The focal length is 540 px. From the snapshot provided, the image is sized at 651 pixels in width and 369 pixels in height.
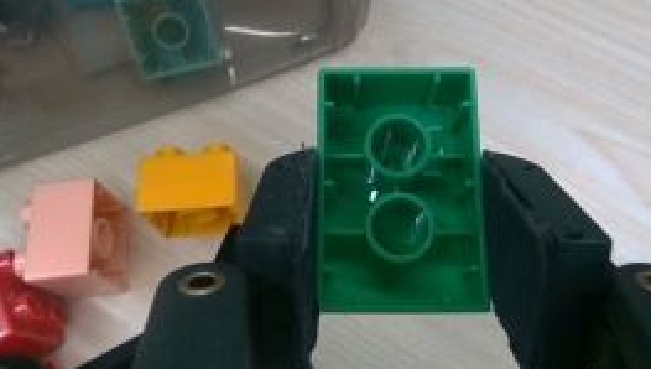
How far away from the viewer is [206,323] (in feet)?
0.204

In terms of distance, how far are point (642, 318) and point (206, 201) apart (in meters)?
0.134

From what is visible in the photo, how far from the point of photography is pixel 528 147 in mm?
208

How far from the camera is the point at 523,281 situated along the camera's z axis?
0.076m

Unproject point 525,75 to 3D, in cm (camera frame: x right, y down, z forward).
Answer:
(8.4, -4.6, 22.0)

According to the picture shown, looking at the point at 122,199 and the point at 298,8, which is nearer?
the point at 298,8

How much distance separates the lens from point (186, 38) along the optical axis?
0.178 meters

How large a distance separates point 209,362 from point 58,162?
0.186 metres

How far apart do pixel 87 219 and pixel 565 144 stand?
17.5 centimetres

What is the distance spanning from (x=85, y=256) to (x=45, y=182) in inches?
2.41

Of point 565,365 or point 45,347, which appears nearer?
point 565,365

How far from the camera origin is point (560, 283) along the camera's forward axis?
0.069 m

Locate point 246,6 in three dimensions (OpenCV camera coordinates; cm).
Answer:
(-2.6, -5.9, 17.5)

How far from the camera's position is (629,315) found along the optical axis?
6.2cm

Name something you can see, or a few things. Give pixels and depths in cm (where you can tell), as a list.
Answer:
- pink brick (77, 234): 17.1 cm
- yellow-orange brick (191, 189): 17.4 cm
- green brick (399, 204)

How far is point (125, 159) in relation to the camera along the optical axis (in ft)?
0.703

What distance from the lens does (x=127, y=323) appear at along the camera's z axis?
19.0 centimetres
